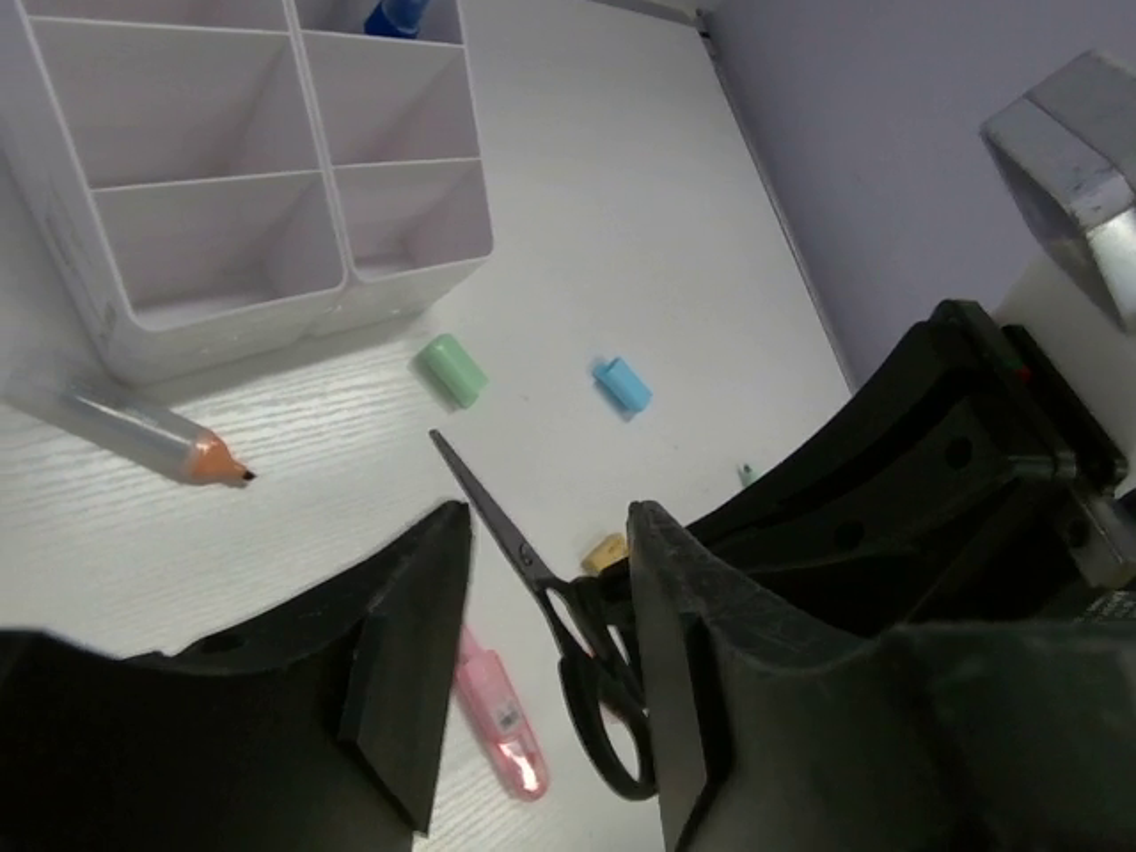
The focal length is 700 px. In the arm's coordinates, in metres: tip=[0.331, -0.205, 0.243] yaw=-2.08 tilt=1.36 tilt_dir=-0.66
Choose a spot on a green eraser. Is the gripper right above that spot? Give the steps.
Green eraser: at (444, 355)
Spot straight below the gripper: (260, 636)
Gap right in the image ≈ 0.070 m
Gap up in the image ≈ 0.164 m
Image right, in the arm's axes = (cos(yaw), sin(yaw)) = (cos(-2.08), sin(-2.08)) = (-0.487, -0.873)
Image up, in the arm's axes = (-sin(yaw), cos(yaw)) = (0.873, -0.487)
Move = gap right · image right + gap up · image up = 0.070 · (-0.487, -0.873) + 0.164 · (0.873, -0.487) = (0.109, -0.141) m
Target = tip + move = (0.331, -0.205) + (0.109, -0.141) = (0.440, -0.346) m
Length of the move = √(0.109² + (-0.141)²) = 0.178 m
Lined up (within 0.02 m)? 0.178 ≥ 0.02, so no
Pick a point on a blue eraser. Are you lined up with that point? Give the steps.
Blue eraser: at (616, 377)
Spot straight below the gripper: (260, 636)
Gap right in the image ≈ 0.206 m
Gap up in the image ≈ 0.197 m
Image right, in the arm's axes = (cos(yaw), sin(yaw)) = (cos(-2.08), sin(-2.08)) = (-0.487, -0.873)
Image up, in the arm's axes = (-sin(yaw), cos(yaw)) = (0.873, -0.487)
Move = gap right · image right + gap up · image up = 0.206 · (-0.487, -0.873) + 0.197 · (0.873, -0.487) = (0.072, -0.276) m
Target = tip + move = (0.331, -0.205) + (0.072, -0.276) = (0.403, -0.481) m
Length of the move = √(0.072² + (-0.276)²) = 0.285 m
Lined up (within 0.02 m)? 0.285 ≥ 0.02, so no
